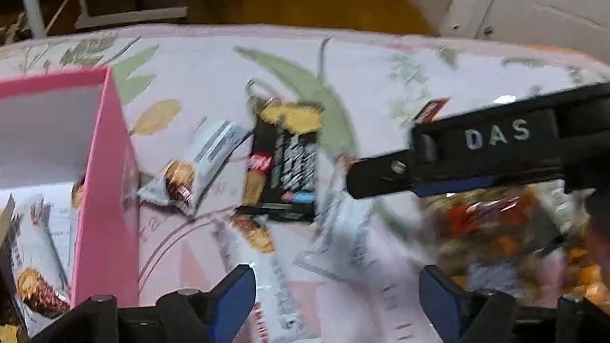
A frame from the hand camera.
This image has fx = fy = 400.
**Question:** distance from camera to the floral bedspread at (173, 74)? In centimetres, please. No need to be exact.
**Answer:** 36 centimetres.

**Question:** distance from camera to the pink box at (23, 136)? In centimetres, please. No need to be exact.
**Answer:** 22 centimetres.

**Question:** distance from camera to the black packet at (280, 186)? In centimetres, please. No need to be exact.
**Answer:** 28 centimetres.

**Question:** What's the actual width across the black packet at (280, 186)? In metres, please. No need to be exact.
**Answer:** 0.05 metres.

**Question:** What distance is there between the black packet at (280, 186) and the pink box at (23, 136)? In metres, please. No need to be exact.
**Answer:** 0.20 metres.

